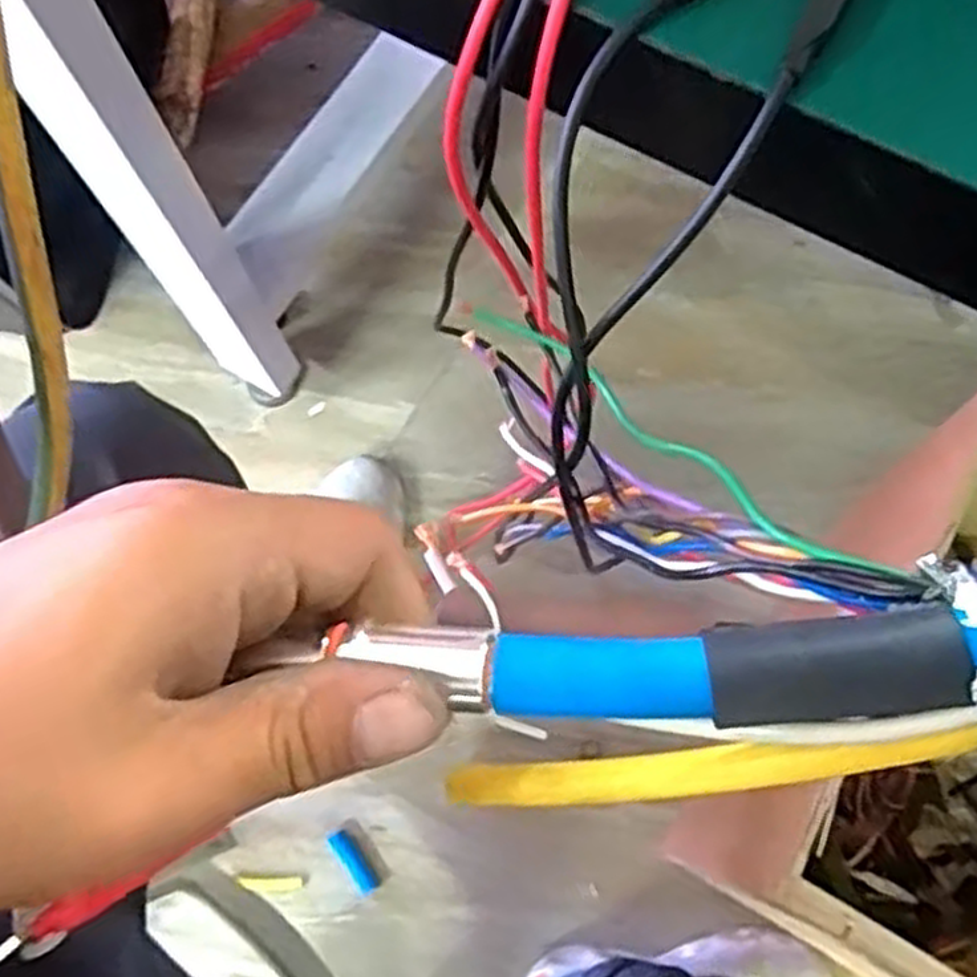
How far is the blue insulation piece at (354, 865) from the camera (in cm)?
90.6
